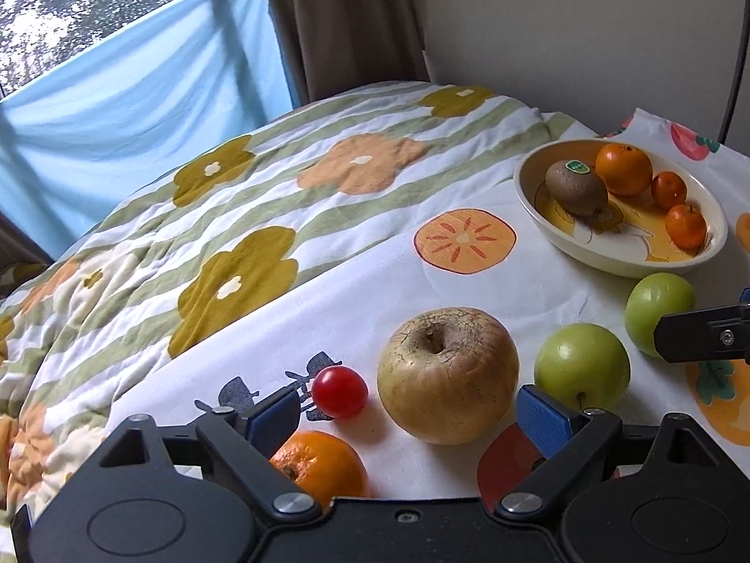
If I want a cropped picture showing the cherry tomato near (x=338, y=389) without the kiwi near (x=574, y=183), should I cut from the right or left side?
1. left 2. right
=> 2
Would the kiwi near (x=574, y=183) sit on the right once the photo is rotated through 180 degrees?
1. no 2. yes
=> 1
